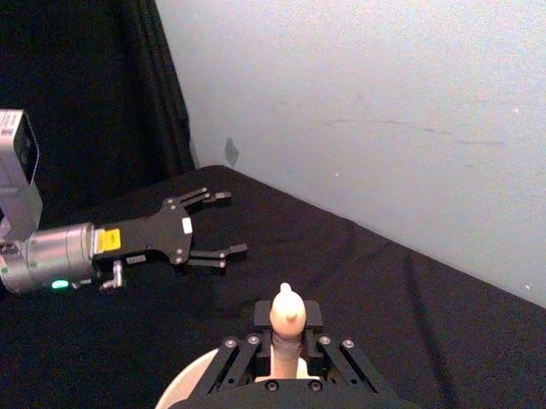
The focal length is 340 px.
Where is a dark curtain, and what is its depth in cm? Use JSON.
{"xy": [78, 95], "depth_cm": 79.4}
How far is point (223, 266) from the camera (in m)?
0.326
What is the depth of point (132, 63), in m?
0.840
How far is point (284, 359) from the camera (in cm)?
15.2
